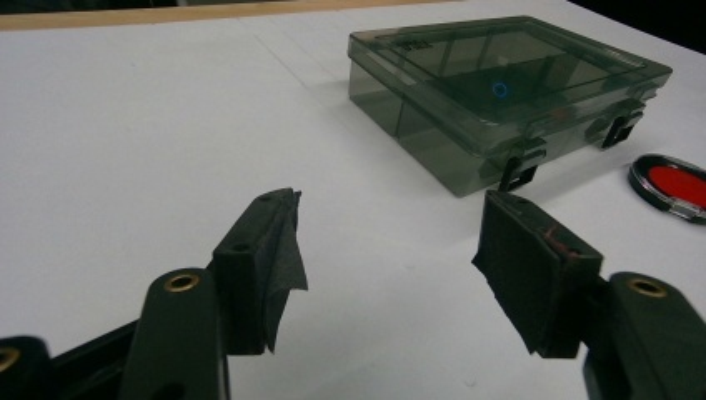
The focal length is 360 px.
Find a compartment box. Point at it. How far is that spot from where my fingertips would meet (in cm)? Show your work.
Where the fingertips would meet: at (386, 221), depth ~ 11.2 cm
Compartment box: at (493, 94), depth ~ 26.7 cm
Forward = object depth - fingertip depth = 26.7 - 11.2 = 15.5 cm
Right of the fingertips ~ 9.5 cm
Down from the fingertips ~ -8.5 cm
Distance = sqrt(forward**2 + right**2 + down**2) = sqrt(15.5**2 + 9.5**2 + (-8.5)**2) = 20.1 cm
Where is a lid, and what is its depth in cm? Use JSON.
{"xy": [668, 180], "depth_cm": 23.5}
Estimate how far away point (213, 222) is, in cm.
17.3
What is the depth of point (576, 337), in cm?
7.2
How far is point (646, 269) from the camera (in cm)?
18.6
